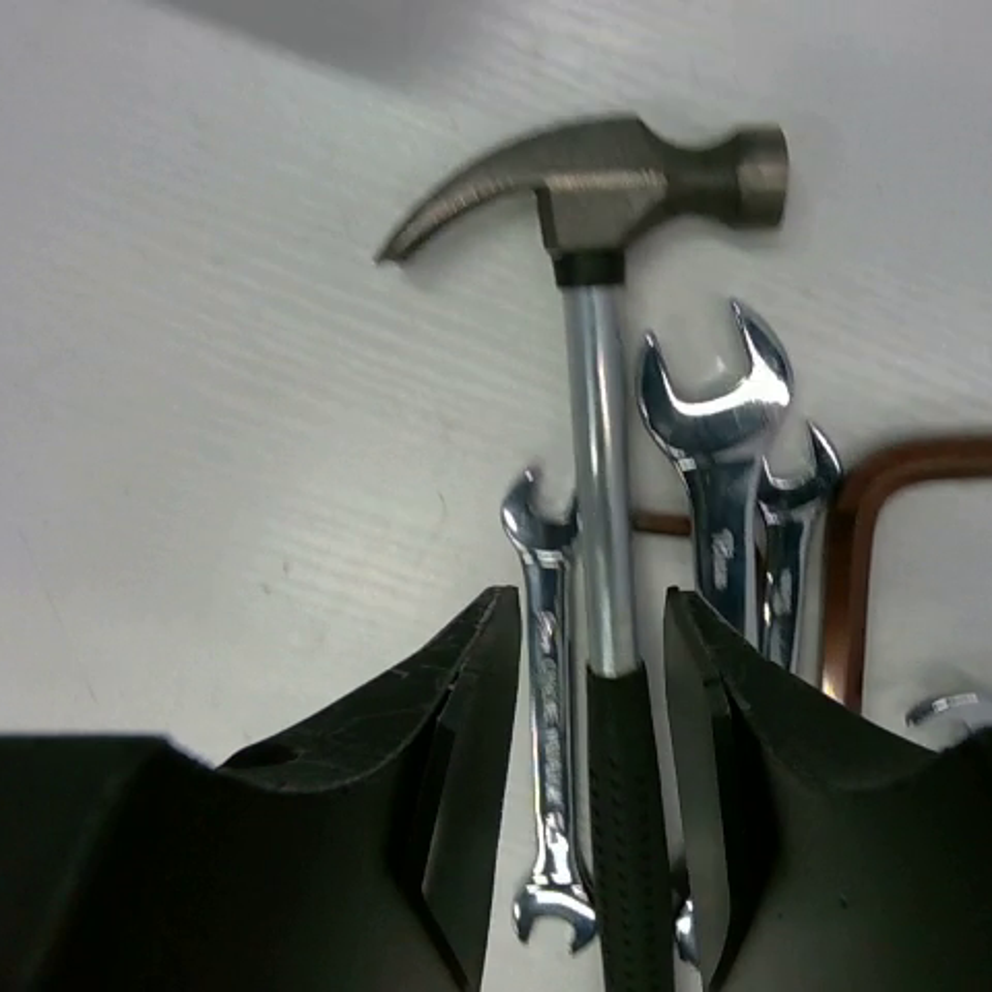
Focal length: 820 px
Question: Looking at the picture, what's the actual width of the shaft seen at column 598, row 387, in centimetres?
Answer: Approximately 1 cm

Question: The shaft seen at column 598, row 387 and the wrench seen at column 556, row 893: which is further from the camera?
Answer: The wrench

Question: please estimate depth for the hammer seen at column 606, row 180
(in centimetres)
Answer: Approximately 15 cm

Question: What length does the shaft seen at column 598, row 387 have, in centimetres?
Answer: Approximately 9 cm

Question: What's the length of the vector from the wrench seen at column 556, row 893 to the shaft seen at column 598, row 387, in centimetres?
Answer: Approximately 14 cm

